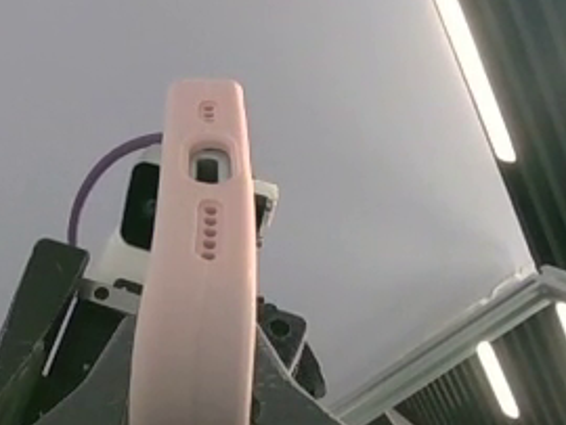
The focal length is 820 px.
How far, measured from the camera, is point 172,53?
84.5 cm

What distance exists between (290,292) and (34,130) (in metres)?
0.341

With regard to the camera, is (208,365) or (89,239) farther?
(89,239)

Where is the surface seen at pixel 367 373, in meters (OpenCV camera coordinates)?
(0.102, 0.197, 1.010)

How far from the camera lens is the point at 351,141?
93.8 cm

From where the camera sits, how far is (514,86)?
118.63 inches

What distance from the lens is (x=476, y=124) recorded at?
0.999 m

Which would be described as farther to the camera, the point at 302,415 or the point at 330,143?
the point at 330,143

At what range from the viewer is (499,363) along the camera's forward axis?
4.337 metres

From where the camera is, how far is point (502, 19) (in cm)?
288.0

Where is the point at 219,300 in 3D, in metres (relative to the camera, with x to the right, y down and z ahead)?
(-0.007, 0.010, 0.094)

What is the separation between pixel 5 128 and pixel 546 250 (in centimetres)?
285.9

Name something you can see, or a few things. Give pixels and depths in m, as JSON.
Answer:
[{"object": "pink phone case", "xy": [193, 329], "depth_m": 0.090}]

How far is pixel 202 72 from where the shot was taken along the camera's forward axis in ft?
2.821

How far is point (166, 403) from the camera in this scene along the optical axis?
85 millimetres

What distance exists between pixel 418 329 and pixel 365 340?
7.2cm

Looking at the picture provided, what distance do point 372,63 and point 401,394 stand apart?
0.397 meters

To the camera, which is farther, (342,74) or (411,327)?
(411,327)
